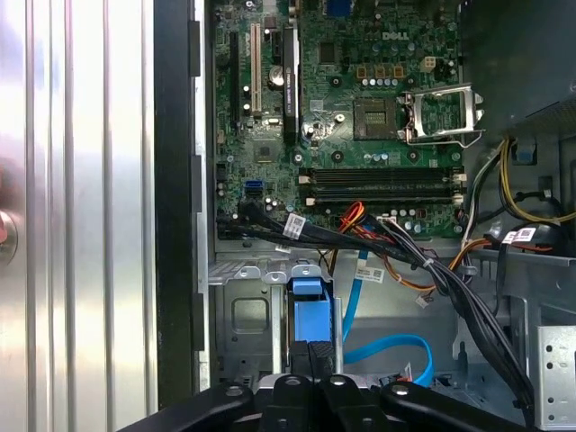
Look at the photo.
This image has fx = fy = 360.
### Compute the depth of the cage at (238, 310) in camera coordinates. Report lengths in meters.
0.362 m

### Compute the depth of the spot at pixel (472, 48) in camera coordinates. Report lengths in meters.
0.345 m

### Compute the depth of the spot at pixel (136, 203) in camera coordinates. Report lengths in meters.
0.367 m

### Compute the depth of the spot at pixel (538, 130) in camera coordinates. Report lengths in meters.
0.311 m

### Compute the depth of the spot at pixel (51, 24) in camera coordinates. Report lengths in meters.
0.367 m

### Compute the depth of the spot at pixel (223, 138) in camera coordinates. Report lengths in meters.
0.350 m

